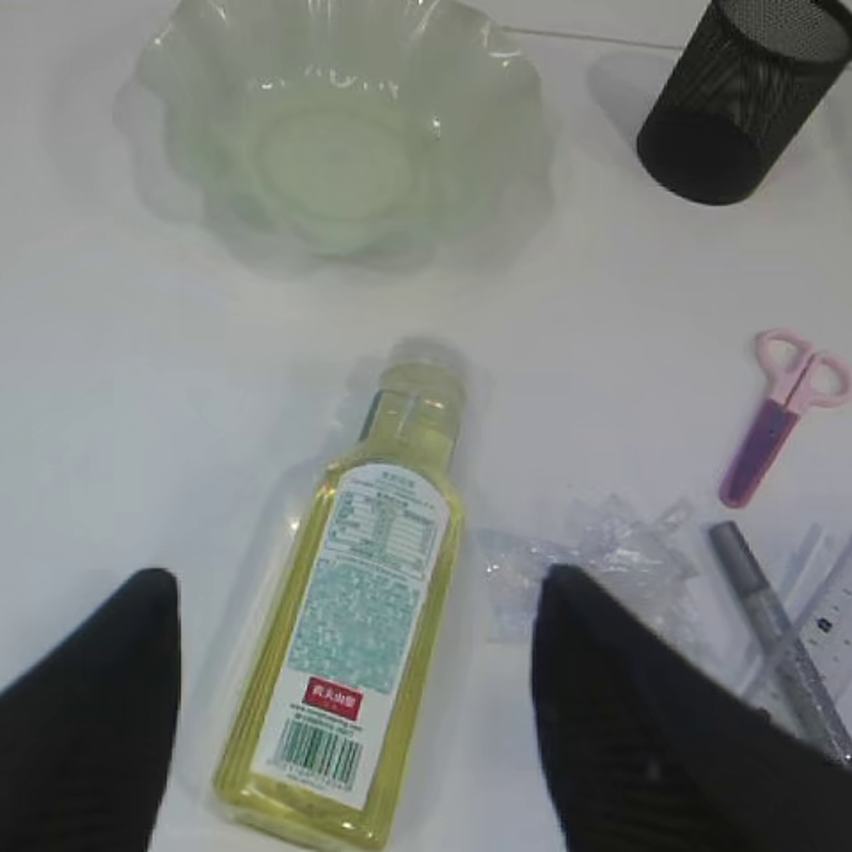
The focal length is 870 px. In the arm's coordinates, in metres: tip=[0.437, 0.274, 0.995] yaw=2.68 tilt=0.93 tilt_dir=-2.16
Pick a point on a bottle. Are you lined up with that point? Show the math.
Bottle: pixel (315, 755)
Going straight down, the gripper lands at: (251, 813)
Error right in the image ~ 0.018 m
Error up in the image ~ 0.017 m
Image right, in the arm's axes = (cos(yaw), sin(yaw)) = (cos(2.68), sin(2.68)) = (-0.895, 0.445)
Image up, in the arm's axes = (-sin(yaw), cos(yaw)) = (-0.445, -0.895)
Move = error right * image right + error up * image up = 0.018 * (-0.895, 0.445) + 0.017 * (-0.445, -0.895) = (-0.024, -0.007) m
New position = tip + move = (0.437, 0.274) + (-0.024, -0.007) = (0.413, 0.267) m
Distance to move = sqrt((-0.024)**2 + (-0.007)**2) = 0.025 m
Lined up (within 0.02 m)? 0.025 >= 0.02, so no
